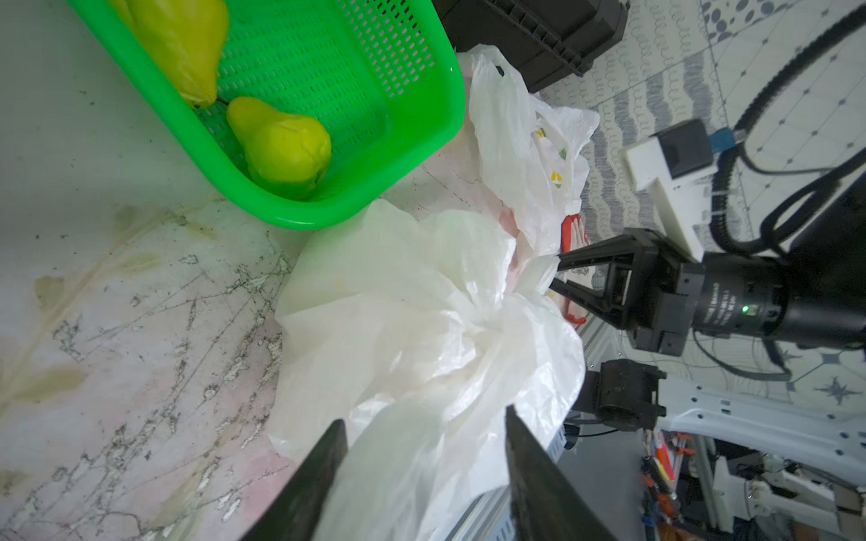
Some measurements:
**Question:** Is the gap between the fingertips and the green basket at (350, 62) smaller than 30 inches?
**Answer:** Yes

